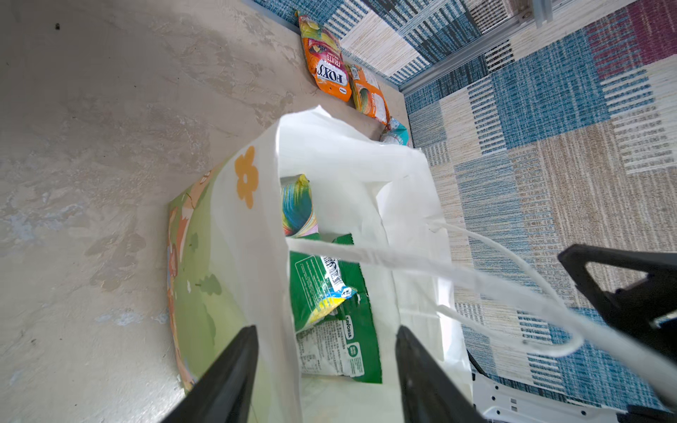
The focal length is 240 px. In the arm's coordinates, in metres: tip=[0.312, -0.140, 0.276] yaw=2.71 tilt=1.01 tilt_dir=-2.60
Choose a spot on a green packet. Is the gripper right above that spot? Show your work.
Green packet: pixel (339, 344)
Going straight down, the gripper lands at: (174, 306)
Error right in the picture ≈ 0.126 m
Error up in the picture ≈ -0.035 m
Picture right, in the arm's axes = (cos(yaw), sin(yaw)) = (cos(2.71), sin(2.71)) = (-0.908, 0.418)
Picture up, in the arm's axes = (-sin(yaw), cos(yaw)) = (-0.418, -0.908)
Move = error right × picture right + error up × picture up = 0.126 × (-0.908, 0.418) + (-0.035) × (-0.418, -0.908) = (-0.100, 0.084) m
Goal = tip + move = (0.312, -0.140) + (-0.100, 0.084) = (0.212, -0.056) m
Length of the move = √((-0.100)² + 0.084²) = 0.131 m
Lined up (within 0.02 m)? 0.131 ≥ 0.02, so no
